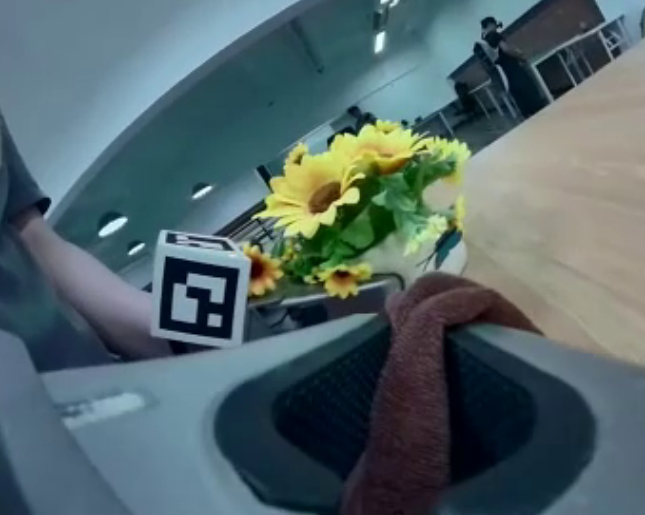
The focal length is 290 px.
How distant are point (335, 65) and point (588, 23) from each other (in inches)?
166.35

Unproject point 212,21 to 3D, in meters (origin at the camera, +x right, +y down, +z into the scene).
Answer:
(-0.984, -1.691, 1.777)

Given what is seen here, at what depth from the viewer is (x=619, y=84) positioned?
0.286 metres

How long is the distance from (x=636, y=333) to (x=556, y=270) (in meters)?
0.084

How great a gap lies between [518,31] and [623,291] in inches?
195.72

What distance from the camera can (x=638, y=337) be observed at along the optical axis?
0.094 meters

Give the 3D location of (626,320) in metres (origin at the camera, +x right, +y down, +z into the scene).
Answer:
(0.157, 0.048, 0.105)

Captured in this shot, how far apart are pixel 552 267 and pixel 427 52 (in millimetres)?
5605

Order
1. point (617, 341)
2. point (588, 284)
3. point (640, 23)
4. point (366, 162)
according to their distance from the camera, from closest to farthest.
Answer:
point (617, 341)
point (588, 284)
point (366, 162)
point (640, 23)

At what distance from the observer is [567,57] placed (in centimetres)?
212.3

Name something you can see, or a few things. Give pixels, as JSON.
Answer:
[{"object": "cloth", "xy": [396, 493]}]

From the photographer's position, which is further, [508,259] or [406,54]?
[406,54]

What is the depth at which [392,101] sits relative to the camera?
4598mm

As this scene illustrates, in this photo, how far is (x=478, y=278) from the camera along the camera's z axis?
0.784ft

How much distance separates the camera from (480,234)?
11.55 inches

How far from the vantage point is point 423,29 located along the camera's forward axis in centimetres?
393.6

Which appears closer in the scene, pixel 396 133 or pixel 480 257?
pixel 396 133

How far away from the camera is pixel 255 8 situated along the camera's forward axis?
1695 mm
